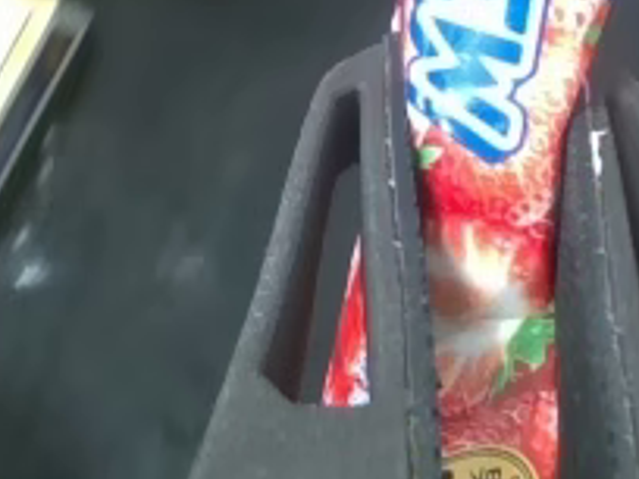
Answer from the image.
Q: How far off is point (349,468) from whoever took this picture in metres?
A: It's 0.09 m away.
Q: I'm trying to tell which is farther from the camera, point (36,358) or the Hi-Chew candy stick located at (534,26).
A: Point (36,358), by depth.
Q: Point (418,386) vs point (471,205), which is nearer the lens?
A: Point (418,386) sits closer.
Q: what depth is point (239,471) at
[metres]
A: Approximately 0.09 m.
